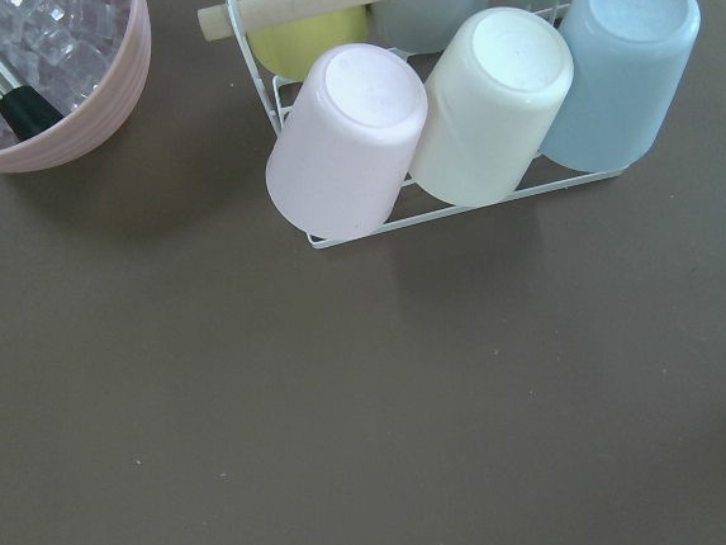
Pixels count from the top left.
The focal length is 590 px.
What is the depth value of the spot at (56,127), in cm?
Its depth is about 34.5 centimetres.
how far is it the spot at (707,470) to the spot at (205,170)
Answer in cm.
Best guess: 39.2 centimetres.
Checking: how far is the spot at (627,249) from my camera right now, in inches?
About 15.8 inches from the camera.
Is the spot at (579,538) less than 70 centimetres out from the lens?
yes
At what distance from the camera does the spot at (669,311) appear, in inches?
Around 15.5 inches.
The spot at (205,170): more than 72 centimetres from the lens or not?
no
